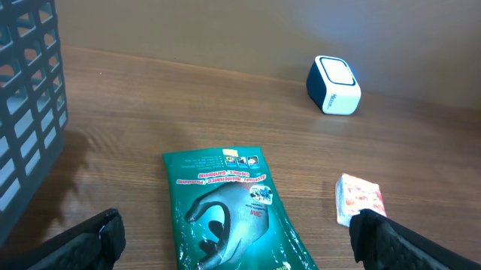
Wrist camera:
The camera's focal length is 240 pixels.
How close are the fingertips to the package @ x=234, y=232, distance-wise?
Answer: Distance from the fingertips to the package @ x=234, y=232: 0.165m.
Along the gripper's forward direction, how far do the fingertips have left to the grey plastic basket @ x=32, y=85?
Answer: Counting only the direction the gripper points, the grey plastic basket @ x=32, y=85 is ahead of the jaw tips by 0.152m.
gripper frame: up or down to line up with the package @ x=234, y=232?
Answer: For pointing at the package @ x=234, y=232, the required vertical shift in the gripper frame is down.
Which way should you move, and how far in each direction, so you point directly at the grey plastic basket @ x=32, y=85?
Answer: Lining the jaws up with the grey plastic basket @ x=32, y=85 requires a translation of 0.195m left and 0.016m up.
